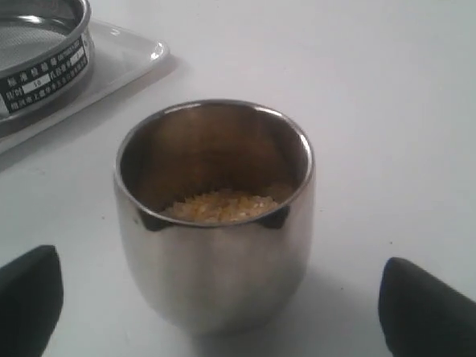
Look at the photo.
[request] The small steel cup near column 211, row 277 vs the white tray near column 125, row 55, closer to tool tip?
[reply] the small steel cup
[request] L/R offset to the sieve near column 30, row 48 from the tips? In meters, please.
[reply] 0.177 metres to the left
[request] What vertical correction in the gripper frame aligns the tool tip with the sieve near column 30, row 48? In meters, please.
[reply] 0.053 metres up
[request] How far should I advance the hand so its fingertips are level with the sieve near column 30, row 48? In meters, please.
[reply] ~0.294 metres
